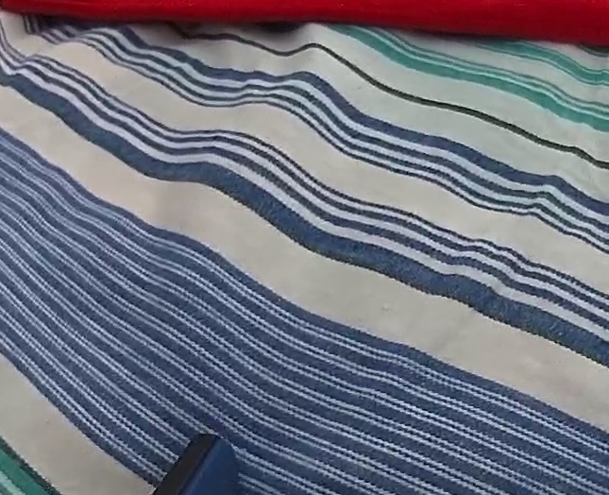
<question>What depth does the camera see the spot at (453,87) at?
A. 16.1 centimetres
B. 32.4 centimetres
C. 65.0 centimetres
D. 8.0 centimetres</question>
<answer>A</answer>
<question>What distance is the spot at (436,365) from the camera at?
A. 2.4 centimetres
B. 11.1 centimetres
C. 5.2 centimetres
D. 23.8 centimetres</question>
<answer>B</answer>
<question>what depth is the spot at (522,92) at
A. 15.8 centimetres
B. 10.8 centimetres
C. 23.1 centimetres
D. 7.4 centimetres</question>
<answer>A</answer>
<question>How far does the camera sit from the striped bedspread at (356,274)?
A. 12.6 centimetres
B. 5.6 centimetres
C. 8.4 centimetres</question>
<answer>A</answer>
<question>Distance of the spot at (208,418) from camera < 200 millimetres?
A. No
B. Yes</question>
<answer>B</answer>
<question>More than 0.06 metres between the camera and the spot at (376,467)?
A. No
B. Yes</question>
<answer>B</answer>
